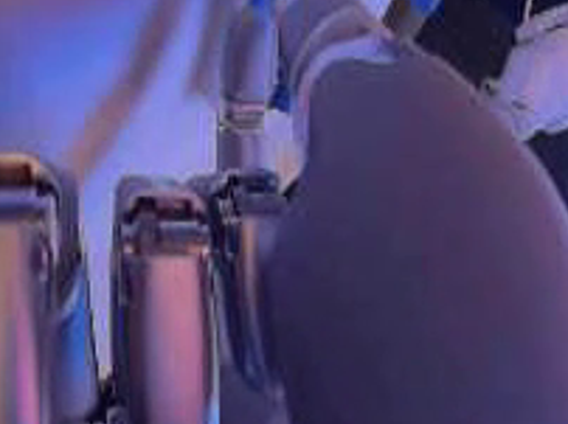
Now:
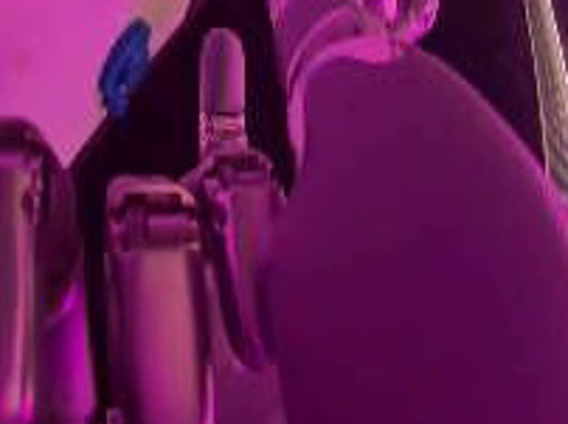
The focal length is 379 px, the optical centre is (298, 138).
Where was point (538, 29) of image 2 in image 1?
out of view
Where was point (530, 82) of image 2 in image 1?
out of view
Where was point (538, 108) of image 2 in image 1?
out of view
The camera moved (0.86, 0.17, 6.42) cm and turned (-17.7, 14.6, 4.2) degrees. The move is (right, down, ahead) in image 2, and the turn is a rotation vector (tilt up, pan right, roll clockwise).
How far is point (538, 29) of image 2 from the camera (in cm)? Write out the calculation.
In image 1: out of view, so can't triangulate
Depth by eye ~ 254.5 cm
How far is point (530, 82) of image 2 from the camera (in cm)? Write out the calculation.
In image 1: out of view, so can't triangulate
Depth by eye ~ 232.5 cm
